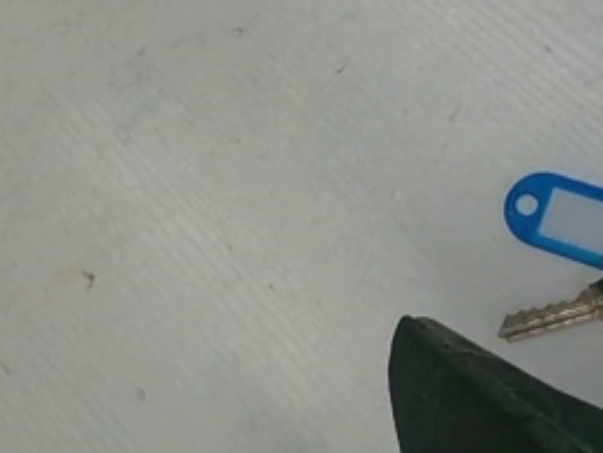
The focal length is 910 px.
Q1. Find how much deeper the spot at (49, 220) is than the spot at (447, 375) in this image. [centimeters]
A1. 20.4cm

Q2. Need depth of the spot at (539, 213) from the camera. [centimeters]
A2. 27.9cm

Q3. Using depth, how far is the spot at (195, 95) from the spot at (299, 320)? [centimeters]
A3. 8.4cm

